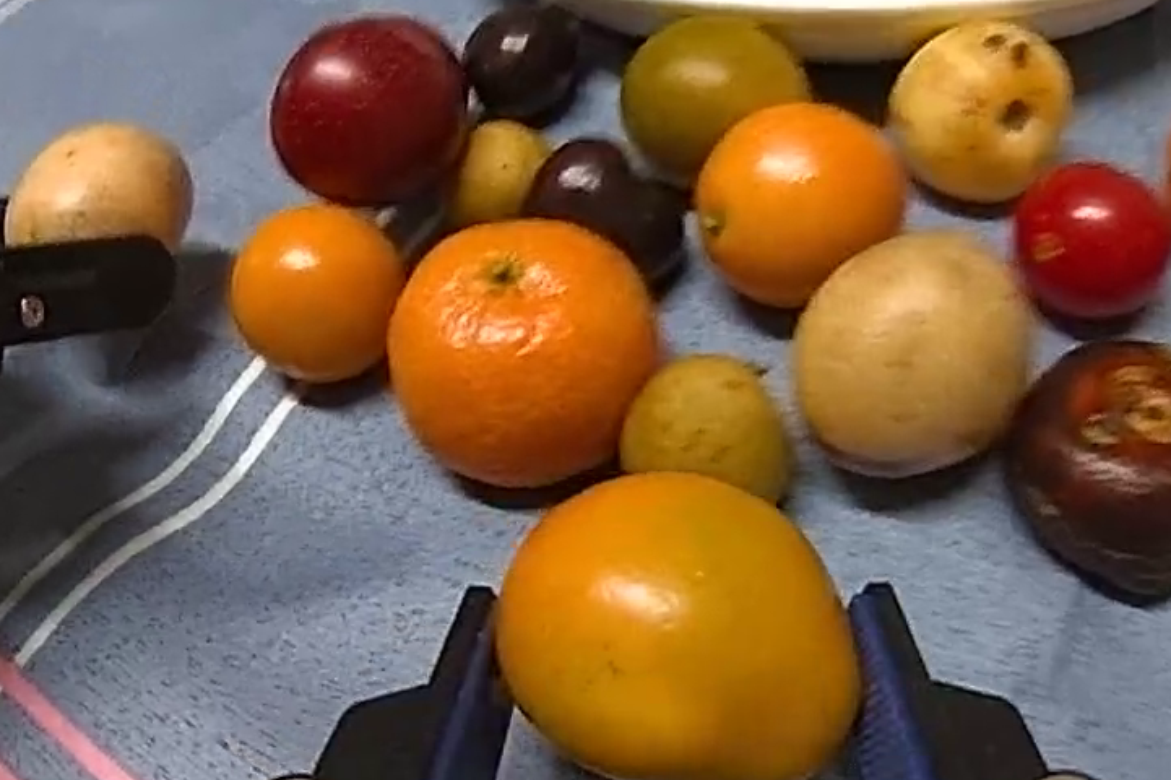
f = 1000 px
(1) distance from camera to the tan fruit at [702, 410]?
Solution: 14.7 centimetres
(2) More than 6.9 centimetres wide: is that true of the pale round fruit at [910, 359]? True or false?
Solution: False
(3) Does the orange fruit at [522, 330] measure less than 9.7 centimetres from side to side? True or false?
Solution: True
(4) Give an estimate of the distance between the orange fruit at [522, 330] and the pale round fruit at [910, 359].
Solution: 5.8 centimetres
